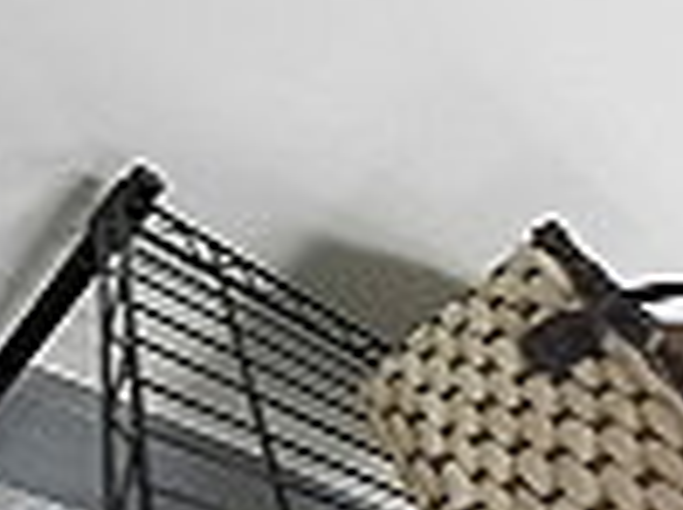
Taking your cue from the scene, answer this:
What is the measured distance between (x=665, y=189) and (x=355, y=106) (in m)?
0.357

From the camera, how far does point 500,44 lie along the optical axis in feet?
1.733

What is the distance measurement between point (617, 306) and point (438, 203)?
25.2 cm

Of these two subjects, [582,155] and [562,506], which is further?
[582,155]

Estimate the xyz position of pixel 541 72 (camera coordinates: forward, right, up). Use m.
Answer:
(0.557, 0.164, 0.153)

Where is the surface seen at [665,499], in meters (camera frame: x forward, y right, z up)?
(0.333, 0.160, -0.123)

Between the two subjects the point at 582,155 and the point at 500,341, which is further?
the point at 582,155

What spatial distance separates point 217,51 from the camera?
44.6cm

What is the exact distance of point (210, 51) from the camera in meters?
0.444

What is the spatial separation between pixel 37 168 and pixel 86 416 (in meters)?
0.236

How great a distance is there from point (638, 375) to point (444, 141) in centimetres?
27.4

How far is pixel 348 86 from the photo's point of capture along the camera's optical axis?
19.61 inches

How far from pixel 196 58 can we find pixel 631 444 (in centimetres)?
36.5

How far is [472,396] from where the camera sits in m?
0.396

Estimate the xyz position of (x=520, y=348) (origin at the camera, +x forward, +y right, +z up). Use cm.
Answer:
(39.0, 10.5, -5.6)

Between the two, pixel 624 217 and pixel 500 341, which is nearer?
pixel 500 341

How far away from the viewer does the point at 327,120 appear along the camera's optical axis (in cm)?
51.0

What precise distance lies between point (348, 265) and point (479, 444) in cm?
25.7

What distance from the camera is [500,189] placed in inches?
24.25

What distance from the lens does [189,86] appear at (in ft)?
1.488

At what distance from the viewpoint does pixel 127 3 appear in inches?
15.99
